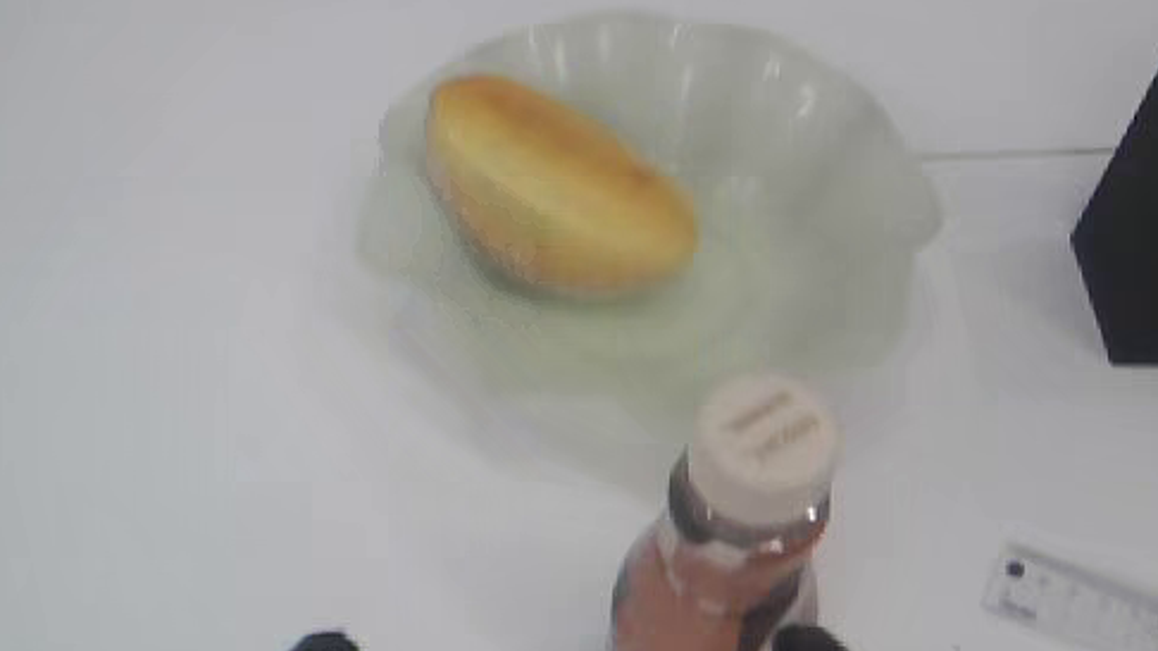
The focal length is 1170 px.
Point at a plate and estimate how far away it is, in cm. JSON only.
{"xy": [813, 199], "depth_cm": 48.2}
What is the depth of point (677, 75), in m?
0.499
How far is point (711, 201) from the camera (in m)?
0.503
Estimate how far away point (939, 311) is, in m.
0.479
